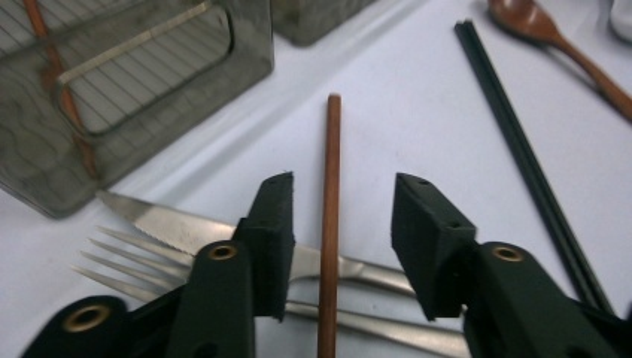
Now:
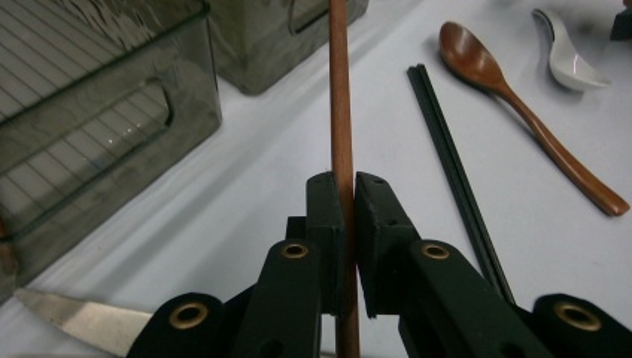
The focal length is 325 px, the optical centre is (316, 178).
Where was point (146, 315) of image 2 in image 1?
[207, 221]
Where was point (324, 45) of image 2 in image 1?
[370, 4]
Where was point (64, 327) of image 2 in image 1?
[136, 223]
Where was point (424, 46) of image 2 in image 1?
[472, 6]
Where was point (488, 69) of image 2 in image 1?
[540, 22]
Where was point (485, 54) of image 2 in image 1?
[536, 8]
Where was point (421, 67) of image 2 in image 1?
[468, 24]
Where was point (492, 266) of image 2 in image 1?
[548, 201]
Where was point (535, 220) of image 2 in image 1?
[596, 163]
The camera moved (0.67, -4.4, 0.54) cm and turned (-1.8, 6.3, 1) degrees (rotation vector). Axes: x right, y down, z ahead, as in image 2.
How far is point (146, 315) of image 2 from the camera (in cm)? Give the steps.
Same point in image 1: (207, 221)
Lens distortion: small
Without the rotation = (207, 221) rotated by (1.8, -6.3, -1) degrees = (167, 215)
Disparity in y = 215 - 315 = -100 px
Pixels from centre = 215 - 178 = 37 px
Depth = (focal length · move down - pixels from centre · move ahead) / disparity = (325 · (-4.4) - 37 · 0.54) / (-100) = (-1430 - 19.98) / (-100) = -1449.98 / (-100) = 14.5 cm
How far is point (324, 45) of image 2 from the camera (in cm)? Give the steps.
Same point in image 1: (370, 4)
Lens distortion: small
Without the rotation = (370, 4) rotated by (1.8, -6.3, -1) degrees = (331, -8)
Disparity in y = -8 - 45 = -53 px
Pixels from centre = -8 - 178 = -186 px
Depth = (focal length · move down - pixels from centre · move ahead) / disparity = (325 · (-4.4) - (-186) · 0.54) / (-53) = (-1430 - (-100.44)) / (-53) = -1329.56 / (-53) = 25.1 cm
